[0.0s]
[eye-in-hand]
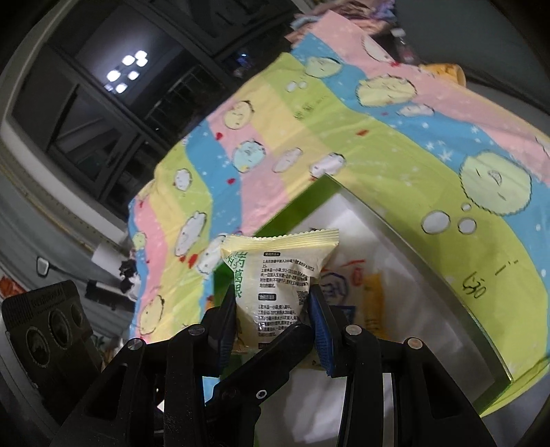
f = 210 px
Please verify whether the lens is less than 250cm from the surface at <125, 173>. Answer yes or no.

Yes.

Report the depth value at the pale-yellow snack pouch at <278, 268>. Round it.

10cm, roughly.

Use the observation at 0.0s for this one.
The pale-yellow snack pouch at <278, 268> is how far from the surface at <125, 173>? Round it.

Around 150cm.

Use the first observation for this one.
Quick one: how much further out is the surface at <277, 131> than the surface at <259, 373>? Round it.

Looks like 47cm.

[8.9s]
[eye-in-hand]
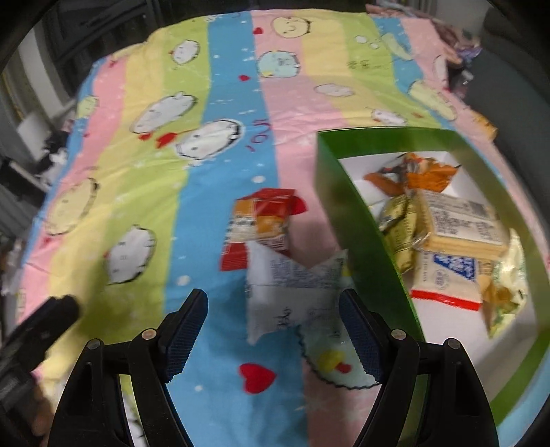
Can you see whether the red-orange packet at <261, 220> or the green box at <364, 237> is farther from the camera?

The red-orange packet is further away.

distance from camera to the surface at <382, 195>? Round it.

Roughly 20cm from the viewpoint.

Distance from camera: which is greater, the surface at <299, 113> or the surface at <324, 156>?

the surface at <299, 113>

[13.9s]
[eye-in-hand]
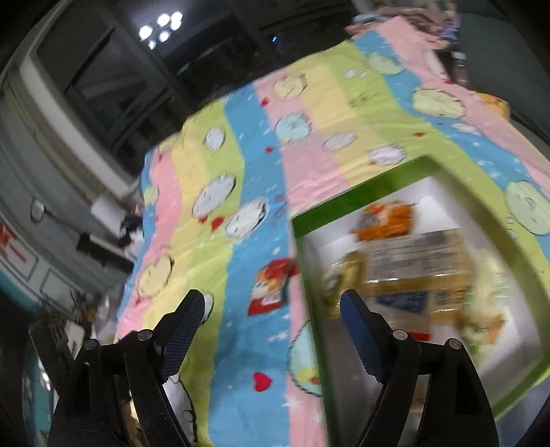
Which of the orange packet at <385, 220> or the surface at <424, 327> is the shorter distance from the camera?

The surface at <424, 327>.

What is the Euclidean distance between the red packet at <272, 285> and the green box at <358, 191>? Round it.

That's roughly 16cm.

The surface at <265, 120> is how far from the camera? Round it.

I'd estimate 56cm.

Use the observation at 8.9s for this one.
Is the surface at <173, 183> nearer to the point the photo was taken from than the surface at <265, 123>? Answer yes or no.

Yes.

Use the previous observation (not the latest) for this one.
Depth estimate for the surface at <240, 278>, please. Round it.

Roughly 17cm from the viewpoint.

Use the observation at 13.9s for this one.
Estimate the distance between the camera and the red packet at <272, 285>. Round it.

The camera is 27cm from the red packet at <272, 285>.

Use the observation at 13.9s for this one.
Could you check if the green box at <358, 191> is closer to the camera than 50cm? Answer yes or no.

Yes.

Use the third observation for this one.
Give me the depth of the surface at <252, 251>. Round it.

Somewhere near 36cm.

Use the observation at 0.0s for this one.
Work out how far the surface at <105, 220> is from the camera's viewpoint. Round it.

Close to 117cm.

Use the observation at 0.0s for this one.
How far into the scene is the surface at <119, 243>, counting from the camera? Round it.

It's 130cm away.

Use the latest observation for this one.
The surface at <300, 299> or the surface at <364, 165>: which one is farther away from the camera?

The surface at <364, 165>, it's more distant.

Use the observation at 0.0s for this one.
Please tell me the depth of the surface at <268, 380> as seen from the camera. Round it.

It's 7cm away.

